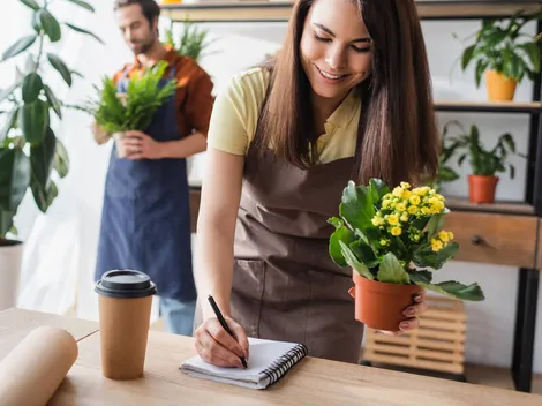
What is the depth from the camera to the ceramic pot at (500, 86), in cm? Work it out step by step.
Edge pixels: (485, 84), (517, 84)
Real size parallel to the image plane ≈ 14.2 cm
Size in the image = 517 − 485 = 32 px
Focal length ≈ 680 px
Distance = focal length × real size / size in the image = 680 × 14.2 / 32 = 301.8 cm
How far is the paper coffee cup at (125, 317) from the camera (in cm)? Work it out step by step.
Edge pixels: (122, 269), (132, 379)
Real size parallel to the image plane ≈ 16.2 cm
Size in the image = √((132 − 122)² + (379 − 269)²) = 110 px
Distance = focal length × real size / size in the image = 680 × 16.2 / 110 = 100.1 cm
